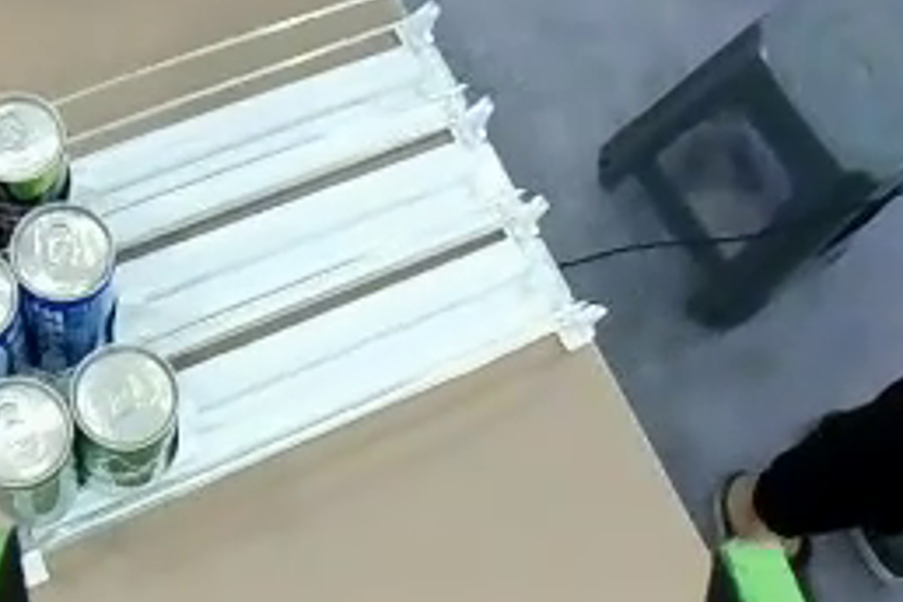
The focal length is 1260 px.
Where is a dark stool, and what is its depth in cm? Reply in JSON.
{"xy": [785, 134], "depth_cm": 152.1}
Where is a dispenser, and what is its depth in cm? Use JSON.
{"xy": [313, 222], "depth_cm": 77.9}
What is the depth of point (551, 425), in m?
0.76
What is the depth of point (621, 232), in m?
1.85
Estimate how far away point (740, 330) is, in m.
1.84
